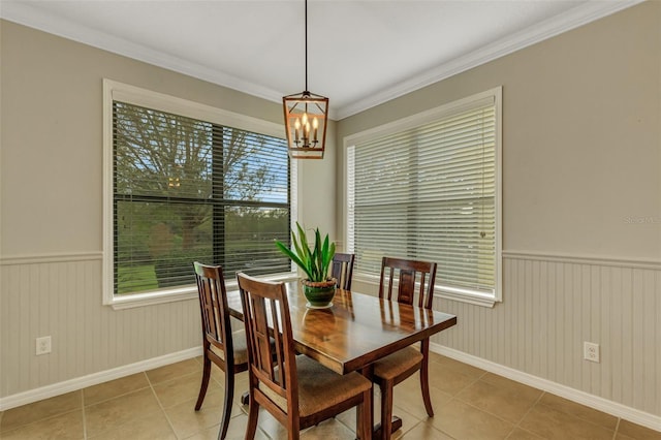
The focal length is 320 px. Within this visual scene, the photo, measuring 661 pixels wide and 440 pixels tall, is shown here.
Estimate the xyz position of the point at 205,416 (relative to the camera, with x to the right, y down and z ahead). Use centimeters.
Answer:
(-82, 129, 208)

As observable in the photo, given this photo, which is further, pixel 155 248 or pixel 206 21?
pixel 155 248

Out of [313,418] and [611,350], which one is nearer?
[313,418]

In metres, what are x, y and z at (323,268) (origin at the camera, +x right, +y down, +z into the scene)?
(-0.04, 0.30, 1.98)

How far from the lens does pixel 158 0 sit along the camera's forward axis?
2.12 metres

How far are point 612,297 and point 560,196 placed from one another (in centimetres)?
75

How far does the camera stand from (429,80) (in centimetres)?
314

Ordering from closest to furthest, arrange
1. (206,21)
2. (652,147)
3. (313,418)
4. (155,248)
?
(313,418) → (652,147) → (206,21) → (155,248)

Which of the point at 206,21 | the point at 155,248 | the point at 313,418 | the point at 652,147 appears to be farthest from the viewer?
the point at 155,248

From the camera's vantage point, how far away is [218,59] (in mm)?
2871

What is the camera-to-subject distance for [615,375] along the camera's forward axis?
6.91ft

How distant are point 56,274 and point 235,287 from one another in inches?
56.7

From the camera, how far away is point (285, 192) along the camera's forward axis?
12.4ft

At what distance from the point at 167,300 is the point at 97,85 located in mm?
1857

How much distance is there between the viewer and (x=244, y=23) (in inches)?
92.9

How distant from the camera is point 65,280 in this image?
238 centimetres

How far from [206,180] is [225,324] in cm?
175

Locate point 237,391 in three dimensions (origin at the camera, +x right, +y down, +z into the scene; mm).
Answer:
(-697, 1282, 2365)

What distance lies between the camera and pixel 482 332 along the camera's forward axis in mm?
2770

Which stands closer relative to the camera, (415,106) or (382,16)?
(382,16)

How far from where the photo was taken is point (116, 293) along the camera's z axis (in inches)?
104

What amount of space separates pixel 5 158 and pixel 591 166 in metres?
4.03

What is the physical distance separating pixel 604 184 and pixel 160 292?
3.57m
